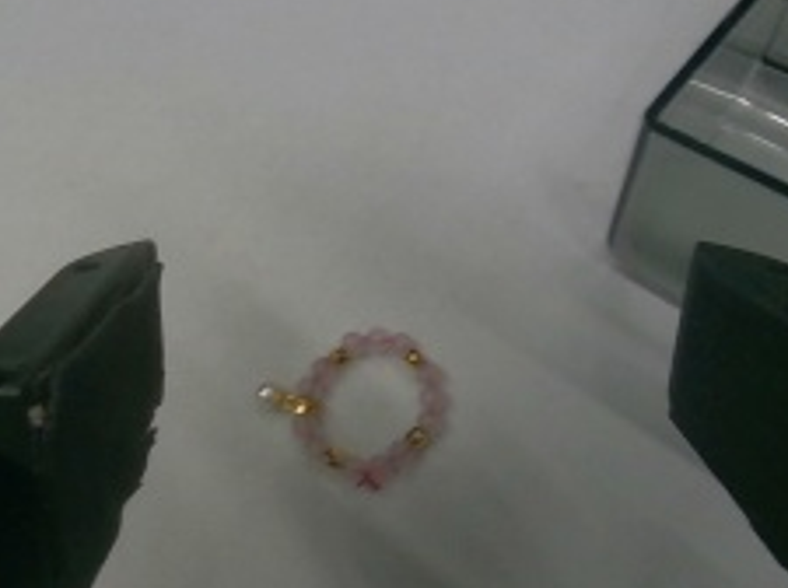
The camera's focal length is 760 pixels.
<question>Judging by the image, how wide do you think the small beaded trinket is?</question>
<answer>26 mm</answer>
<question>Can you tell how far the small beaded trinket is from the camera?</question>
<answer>138 mm</answer>
